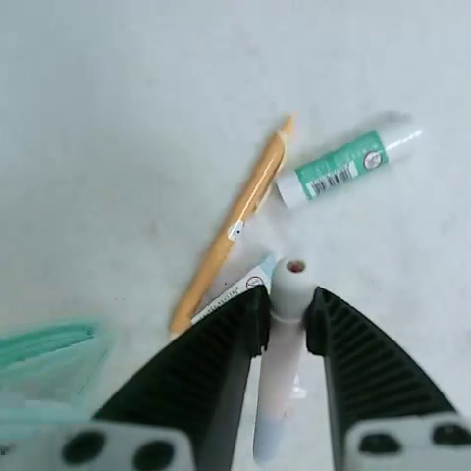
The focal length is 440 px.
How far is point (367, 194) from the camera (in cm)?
26.9
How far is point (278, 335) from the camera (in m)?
0.14
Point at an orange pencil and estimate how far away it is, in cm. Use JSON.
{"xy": [268, 166], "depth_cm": 25.6}
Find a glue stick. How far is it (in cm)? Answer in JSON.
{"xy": [388, 142], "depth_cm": 25.8}
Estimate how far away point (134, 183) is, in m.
0.28
